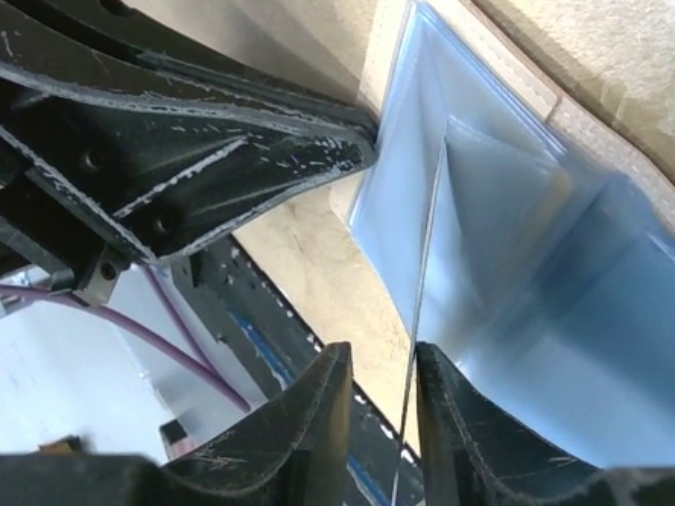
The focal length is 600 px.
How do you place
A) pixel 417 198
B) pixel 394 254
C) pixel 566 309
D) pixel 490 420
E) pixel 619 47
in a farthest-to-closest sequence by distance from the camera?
pixel 394 254
pixel 417 198
pixel 566 309
pixel 619 47
pixel 490 420

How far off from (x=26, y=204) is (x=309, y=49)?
0.098 metres

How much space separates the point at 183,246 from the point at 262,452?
0.414ft

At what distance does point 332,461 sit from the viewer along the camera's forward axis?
11.6 cm

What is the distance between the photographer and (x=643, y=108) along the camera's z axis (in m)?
0.112

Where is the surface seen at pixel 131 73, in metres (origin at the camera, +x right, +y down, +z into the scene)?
(-0.053, -0.046, 0.162)

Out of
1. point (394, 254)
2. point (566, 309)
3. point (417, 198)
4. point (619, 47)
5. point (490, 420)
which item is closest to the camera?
point (490, 420)

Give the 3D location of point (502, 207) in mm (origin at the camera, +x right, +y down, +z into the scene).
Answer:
(40, -11, 141)

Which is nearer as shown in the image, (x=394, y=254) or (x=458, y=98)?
(x=458, y=98)

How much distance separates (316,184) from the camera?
184 millimetres

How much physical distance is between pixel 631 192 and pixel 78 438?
2688mm

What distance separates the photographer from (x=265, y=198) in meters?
0.188

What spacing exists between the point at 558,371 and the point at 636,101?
2.72 inches

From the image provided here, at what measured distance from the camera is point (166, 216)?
0.198m

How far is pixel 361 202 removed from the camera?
0.200 m

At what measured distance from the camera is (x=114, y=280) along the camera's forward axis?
197 millimetres

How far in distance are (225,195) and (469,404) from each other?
119mm

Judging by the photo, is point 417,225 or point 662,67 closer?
point 662,67

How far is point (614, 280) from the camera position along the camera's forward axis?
4.82 inches

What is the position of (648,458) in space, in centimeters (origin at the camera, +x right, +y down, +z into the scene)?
(7.4, 4.9, 13.4)

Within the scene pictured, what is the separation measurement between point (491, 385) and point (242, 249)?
191 mm

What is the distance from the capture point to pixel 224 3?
0.231 m
